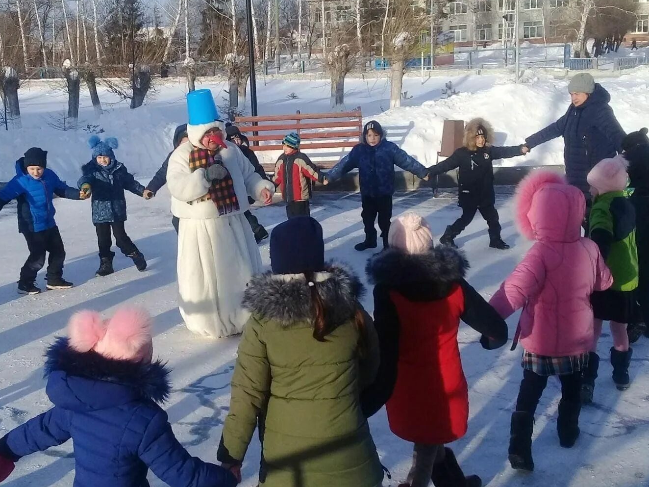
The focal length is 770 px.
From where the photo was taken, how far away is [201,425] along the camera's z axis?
4306 mm

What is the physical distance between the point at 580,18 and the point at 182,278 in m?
47.9

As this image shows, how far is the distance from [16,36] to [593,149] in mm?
32143

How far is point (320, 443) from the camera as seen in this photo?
2.50 meters

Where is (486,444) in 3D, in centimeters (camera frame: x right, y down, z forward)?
(84, 104, 404)

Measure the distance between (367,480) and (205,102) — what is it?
3398mm

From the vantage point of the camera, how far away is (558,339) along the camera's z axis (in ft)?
11.9

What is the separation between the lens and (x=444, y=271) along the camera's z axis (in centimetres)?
293

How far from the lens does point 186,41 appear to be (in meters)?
39.8

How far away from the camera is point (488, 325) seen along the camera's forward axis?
3.04 m

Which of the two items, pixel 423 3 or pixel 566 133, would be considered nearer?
pixel 566 133

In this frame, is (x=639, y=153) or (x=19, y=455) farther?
(x=639, y=153)

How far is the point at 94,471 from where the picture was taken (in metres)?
2.29

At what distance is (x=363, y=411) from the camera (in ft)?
9.12

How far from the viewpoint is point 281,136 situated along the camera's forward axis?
15543 millimetres

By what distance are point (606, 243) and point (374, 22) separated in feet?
85.7

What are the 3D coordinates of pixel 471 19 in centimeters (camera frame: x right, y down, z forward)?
(1196, -1827, 6349)

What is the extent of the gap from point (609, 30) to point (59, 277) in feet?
161

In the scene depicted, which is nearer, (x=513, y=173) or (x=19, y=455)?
(x=19, y=455)

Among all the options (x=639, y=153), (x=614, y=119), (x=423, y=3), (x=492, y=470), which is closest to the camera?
(x=492, y=470)

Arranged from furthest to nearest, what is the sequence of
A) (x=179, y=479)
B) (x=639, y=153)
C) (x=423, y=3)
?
(x=423, y=3) → (x=639, y=153) → (x=179, y=479)

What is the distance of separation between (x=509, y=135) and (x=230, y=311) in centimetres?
1111

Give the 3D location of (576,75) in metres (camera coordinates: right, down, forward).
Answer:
(2.29, -1.53, 7.16)
